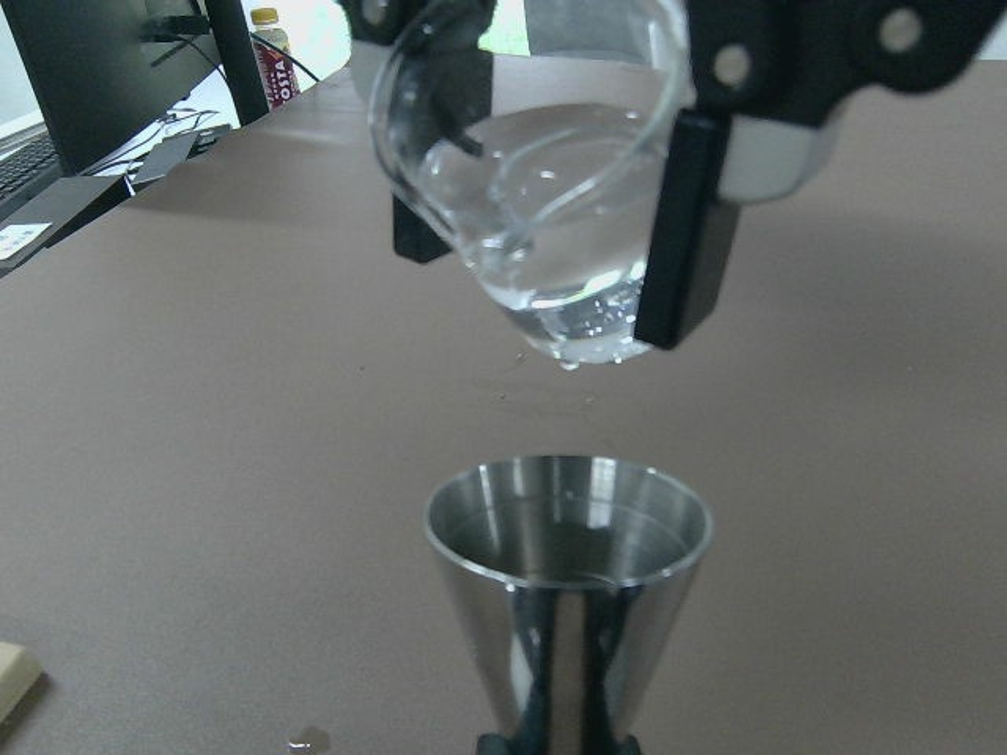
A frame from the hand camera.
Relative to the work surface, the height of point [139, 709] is 0.0cm.
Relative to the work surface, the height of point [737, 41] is 24.1cm.
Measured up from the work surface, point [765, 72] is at 23.7cm.
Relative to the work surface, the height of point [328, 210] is 0.0cm.
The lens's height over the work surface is 26.4cm.
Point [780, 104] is 23.3cm above the work surface.
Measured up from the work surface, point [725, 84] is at 23.5cm.
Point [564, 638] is 17.0cm above the work surface.
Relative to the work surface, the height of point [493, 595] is 17.5cm.
